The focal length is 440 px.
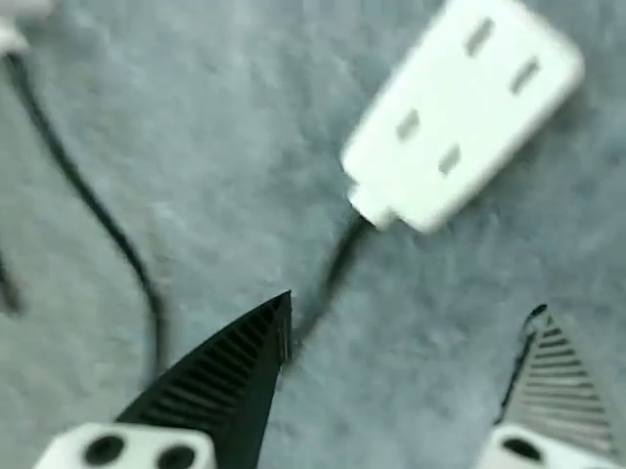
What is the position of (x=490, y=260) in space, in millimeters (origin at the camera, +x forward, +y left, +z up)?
(122, -49, -7)

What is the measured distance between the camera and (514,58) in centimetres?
9.0

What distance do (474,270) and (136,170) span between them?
0.106 metres

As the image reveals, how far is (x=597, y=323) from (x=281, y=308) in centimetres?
8.7

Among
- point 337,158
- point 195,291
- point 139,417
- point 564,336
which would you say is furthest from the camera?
point 195,291

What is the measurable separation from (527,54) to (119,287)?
0.140 metres

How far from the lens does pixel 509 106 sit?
9.3cm

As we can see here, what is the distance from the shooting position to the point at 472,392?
0.137 metres

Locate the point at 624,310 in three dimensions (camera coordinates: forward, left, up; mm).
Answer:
(119, -84, -20)

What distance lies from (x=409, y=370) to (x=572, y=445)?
0.230ft

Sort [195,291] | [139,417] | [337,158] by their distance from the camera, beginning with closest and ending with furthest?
[139,417], [337,158], [195,291]

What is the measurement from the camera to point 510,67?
0.090 meters

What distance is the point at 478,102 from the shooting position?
9.4 centimetres

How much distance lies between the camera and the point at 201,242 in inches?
5.57

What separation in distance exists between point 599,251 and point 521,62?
0.057 m

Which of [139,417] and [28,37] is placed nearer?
[139,417]

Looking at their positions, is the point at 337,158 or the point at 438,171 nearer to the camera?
the point at 438,171

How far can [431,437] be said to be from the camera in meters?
0.146

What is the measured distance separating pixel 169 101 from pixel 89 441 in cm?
9.2

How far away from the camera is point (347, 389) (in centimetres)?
14.8

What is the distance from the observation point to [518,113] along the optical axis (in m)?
0.093

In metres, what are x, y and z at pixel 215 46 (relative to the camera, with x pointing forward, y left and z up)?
(0.119, 0.026, 0.051)
